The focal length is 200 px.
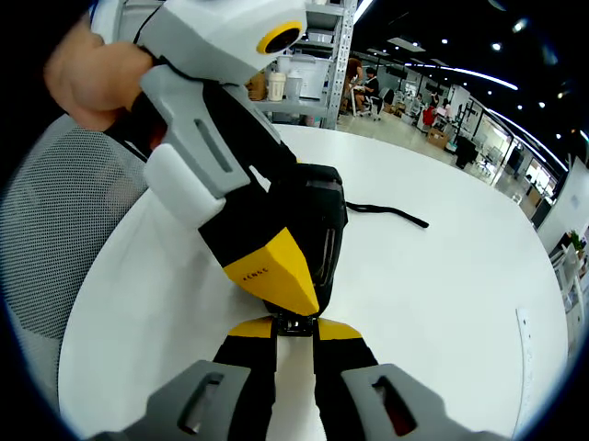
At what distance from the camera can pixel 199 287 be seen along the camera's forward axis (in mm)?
135

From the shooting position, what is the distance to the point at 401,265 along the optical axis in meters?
0.169

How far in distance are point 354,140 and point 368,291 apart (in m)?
0.352

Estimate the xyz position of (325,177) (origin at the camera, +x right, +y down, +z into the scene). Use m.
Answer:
(0.015, -0.027, 0.103)

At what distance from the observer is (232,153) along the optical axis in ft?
0.246

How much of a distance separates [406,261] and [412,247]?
2.5cm

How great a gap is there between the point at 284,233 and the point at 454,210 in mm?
322

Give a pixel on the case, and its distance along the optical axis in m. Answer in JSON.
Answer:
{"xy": [317, 216], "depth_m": 0.090}

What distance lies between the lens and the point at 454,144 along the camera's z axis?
300.3 cm

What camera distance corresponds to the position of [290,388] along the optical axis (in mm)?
93

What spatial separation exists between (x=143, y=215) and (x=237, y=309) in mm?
170

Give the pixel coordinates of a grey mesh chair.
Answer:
(64, 249)

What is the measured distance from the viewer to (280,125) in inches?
16.28

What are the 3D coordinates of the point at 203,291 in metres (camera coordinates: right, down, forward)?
(-0.074, 0.051, 0.133)

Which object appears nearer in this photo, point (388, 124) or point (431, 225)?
point (431, 225)

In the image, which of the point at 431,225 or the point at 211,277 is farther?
the point at 431,225

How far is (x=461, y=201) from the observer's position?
0.280 m

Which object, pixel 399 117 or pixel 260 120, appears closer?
pixel 260 120

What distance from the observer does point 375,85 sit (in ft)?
10.060

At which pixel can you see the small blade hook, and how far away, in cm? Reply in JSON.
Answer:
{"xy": [294, 322], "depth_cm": 11.5}
